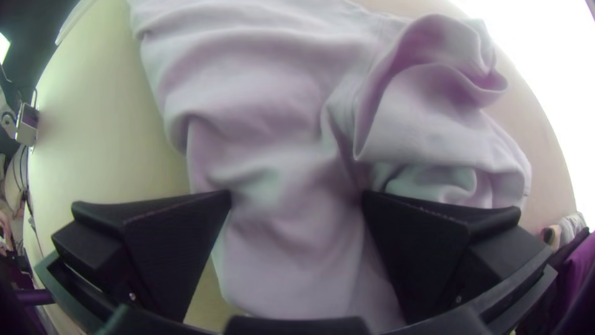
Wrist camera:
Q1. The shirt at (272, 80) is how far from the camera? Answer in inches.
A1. Close to 4.3 in.

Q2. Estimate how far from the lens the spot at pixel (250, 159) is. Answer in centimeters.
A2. 10.4 cm or so.

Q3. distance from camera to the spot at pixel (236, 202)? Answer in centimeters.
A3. 10.3 cm, roughly.

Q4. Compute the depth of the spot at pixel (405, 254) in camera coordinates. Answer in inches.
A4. Around 2.6 in.

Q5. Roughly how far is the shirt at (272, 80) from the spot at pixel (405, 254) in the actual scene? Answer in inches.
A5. It's about 4.0 in.

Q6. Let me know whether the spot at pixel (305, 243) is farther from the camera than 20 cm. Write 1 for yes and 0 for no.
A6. 0

